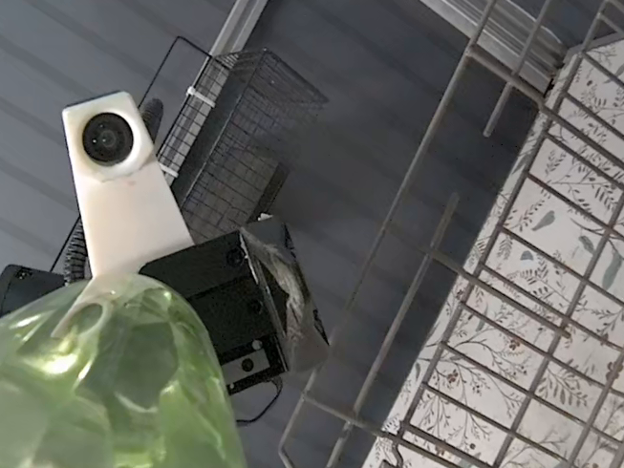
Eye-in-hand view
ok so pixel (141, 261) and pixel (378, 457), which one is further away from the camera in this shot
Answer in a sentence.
Pixel (378, 457) lies farther out.

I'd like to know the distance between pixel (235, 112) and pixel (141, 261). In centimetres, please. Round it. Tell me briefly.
Approximately 49 cm.

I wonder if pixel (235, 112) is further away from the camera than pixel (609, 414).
yes

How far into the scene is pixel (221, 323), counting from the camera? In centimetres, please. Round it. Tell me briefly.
Somewhere near 30 cm.

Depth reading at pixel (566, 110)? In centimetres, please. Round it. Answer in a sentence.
The depth is 77 cm.

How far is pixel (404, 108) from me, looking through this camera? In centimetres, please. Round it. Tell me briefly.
Around 85 cm.

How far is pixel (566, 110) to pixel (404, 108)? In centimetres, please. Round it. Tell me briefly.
Approximately 20 cm.

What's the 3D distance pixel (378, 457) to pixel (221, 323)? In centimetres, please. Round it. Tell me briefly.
Roughly 53 cm in a straight line.

